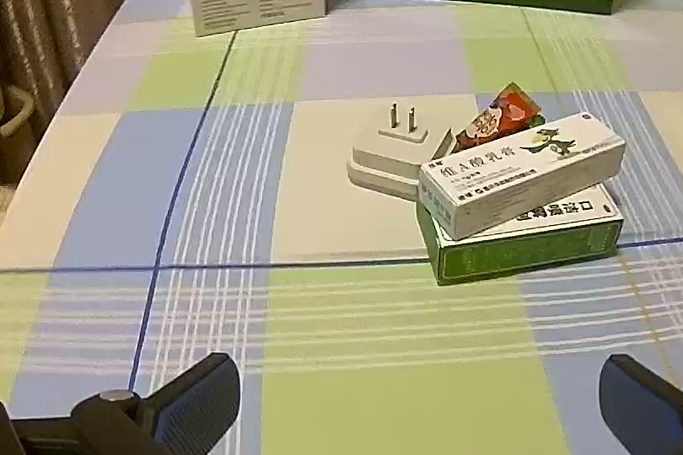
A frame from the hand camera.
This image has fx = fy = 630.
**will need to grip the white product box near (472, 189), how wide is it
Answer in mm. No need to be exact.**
Somewhere near 45 mm.

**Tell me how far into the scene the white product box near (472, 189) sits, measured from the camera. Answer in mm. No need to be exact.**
I'd say 335 mm.

